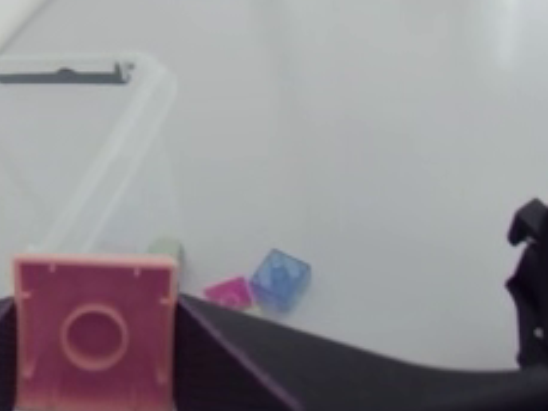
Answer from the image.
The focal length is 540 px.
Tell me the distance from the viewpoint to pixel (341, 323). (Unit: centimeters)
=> 36.8 centimeters
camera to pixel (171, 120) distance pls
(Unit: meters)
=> 0.520 meters
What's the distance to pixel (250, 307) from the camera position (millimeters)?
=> 362 millimeters
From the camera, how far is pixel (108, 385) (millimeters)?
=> 87 millimeters
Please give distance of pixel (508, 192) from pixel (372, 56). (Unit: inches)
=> 8.1 inches
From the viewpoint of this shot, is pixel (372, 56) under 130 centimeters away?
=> Yes
